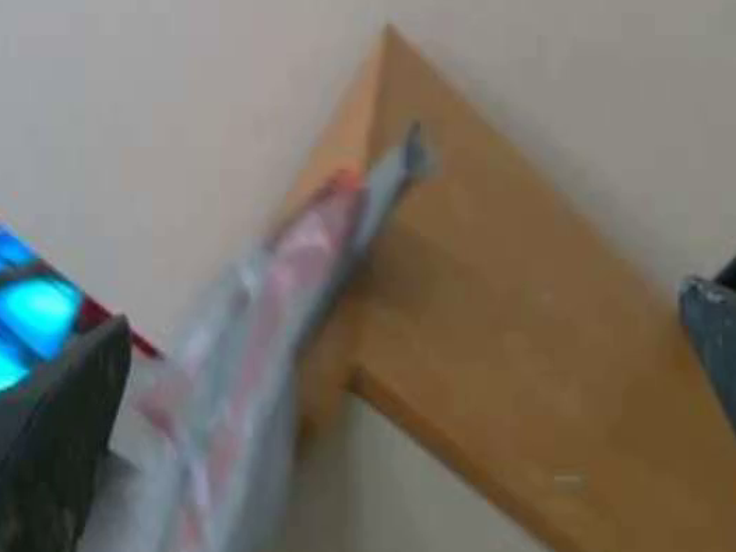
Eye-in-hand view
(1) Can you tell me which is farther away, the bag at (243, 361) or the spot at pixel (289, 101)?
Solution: spot at pixel (289, 101)
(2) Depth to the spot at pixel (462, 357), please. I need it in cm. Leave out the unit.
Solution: 46.0
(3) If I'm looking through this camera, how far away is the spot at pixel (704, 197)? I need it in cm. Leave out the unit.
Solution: 71.7
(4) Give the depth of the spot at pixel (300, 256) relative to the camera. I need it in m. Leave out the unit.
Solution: 0.388
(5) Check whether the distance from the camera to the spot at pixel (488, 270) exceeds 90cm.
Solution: No
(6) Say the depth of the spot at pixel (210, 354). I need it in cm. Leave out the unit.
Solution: 42.8
